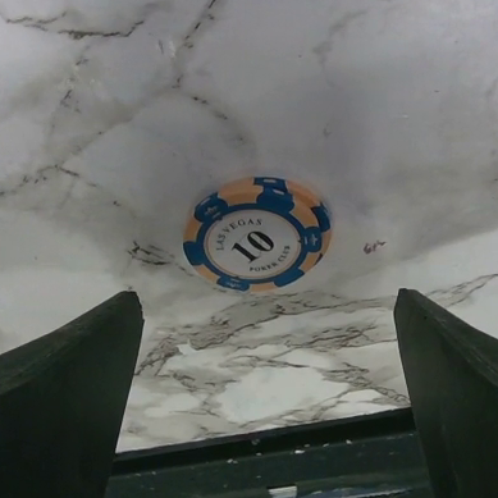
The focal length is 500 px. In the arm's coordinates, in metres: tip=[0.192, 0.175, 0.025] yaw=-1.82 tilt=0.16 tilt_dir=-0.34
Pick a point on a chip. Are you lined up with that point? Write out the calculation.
Chip: at (257, 233)
Spot straight below the gripper: (268, 276)
Offset right in the image: about -0.002 m
Offset up in the image: about 0.016 m
Image right, in the arm's axes = (cos(yaw), sin(yaw)) = (cos(-1.82), sin(-1.82)) = (-0.247, -0.969)
Image up, in the arm's axes = (-sin(yaw), cos(yaw)) = (0.969, -0.247)
Move = offset right * image right + offset up * image up = -0.002 * (-0.247, -0.969) + 0.016 * (0.969, -0.247) = (0.016, -0.002) m
Target = tip + move = (0.192, 0.175) + (0.016, -0.002) = (0.208, 0.173) m
Length of the move = sqrt(0.016^2 + (-0.002)^2) = 0.016 m
Lined up (within 0.02 m)? 0.016 < 0.02, so yes
